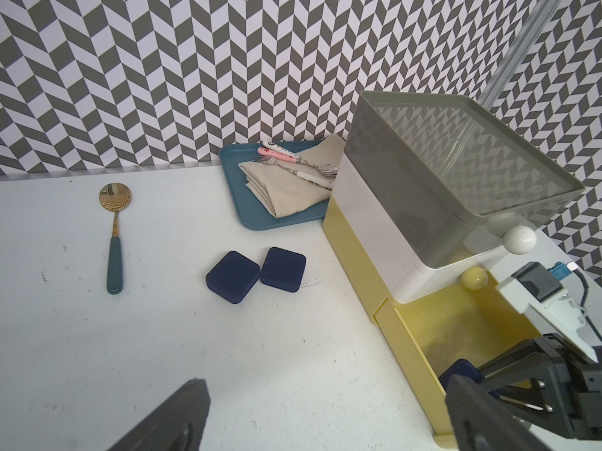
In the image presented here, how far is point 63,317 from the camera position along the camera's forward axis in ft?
1.006

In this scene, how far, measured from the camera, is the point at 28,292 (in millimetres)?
320

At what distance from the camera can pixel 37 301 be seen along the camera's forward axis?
1.032ft

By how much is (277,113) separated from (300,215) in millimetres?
212

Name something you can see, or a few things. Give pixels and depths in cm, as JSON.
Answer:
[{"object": "folded beige napkin", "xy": [283, 192], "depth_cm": 45.7}, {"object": "blue tray", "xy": [242, 210], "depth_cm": 44.7}, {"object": "gold spoon", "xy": [115, 229], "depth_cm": 38.7}]

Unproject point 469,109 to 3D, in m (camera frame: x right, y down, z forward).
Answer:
(0.248, -0.160, 0.368)

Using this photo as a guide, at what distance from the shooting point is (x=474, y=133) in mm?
333

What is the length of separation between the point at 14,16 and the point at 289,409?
52.5cm

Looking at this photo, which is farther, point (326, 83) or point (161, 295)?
point (326, 83)

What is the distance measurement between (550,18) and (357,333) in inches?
32.35

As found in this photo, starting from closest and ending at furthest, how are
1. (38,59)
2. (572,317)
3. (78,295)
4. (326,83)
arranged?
(572,317)
(78,295)
(38,59)
(326,83)

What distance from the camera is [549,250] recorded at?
21.13 inches

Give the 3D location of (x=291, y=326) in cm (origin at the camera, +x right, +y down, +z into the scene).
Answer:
(-1.1, 13.1, 33.9)

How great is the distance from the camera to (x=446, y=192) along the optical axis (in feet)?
0.703

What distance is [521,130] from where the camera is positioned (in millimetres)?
671

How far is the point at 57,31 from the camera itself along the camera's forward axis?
13.59 inches

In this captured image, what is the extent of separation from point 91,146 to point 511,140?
632 millimetres

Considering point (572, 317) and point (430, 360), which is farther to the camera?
point (430, 360)
